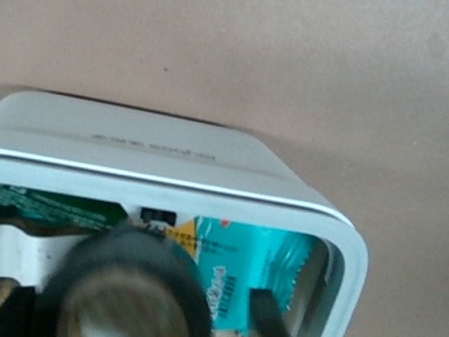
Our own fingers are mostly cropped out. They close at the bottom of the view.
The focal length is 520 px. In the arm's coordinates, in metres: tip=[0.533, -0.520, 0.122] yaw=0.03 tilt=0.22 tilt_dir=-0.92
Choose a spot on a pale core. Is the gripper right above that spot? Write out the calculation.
Pale core: at (123, 321)
Spot straight below the gripper: (141, 334)
Error right in the image ~ -0.006 m
Error up in the image ~ 0.015 m
Image right, in the arm's axes = (cos(yaw), sin(yaw)) = (cos(0.03), sin(0.03)) = (1.000, 0.030)
Image up, in the arm's axes = (-sin(yaw), cos(yaw)) = (-0.030, 1.000)
Move = error right * image right + error up * image up = -0.006 * (1.000, 0.030) + 0.015 * (-0.030, 1.000) = (-0.006, 0.015) m
New position = tip + move = (0.533, -0.520) + (-0.006, 0.015) = (0.527, -0.505) m
Distance to move = sqrt((-0.006)**2 + 0.015**2) = 0.016 m
Lined up (within 0.02 m)? 0.016 < 0.02, so yes
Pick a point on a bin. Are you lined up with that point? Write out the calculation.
Bin: at (128, 162)
Spot straight below the gripper: (141, 334)
Error right in the image ~ 0.000 m
Error up in the image ~ 0.051 m
Image right, in the arm's axes = (cos(yaw), sin(yaw)) = (cos(0.03), sin(0.03)) = (1.000, 0.030)
Image up, in the arm's axes = (-sin(yaw), cos(yaw)) = (-0.030, 1.000)
Move = error right * image right + error up * image up = 0.000 * (1.000, 0.030) + 0.051 * (-0.030, 1.000) = (-0.002, 0.051) m
New position = tip + move = (0.533, -0.520) + (-0.002, 0.051) = (0.531, -0.469) m
Distance to move = sqrt((-0.002)**2 + 0.051**2) = 0.051 m
Lined up (within 0.02 m)? 0.051 >= 0.02, so no
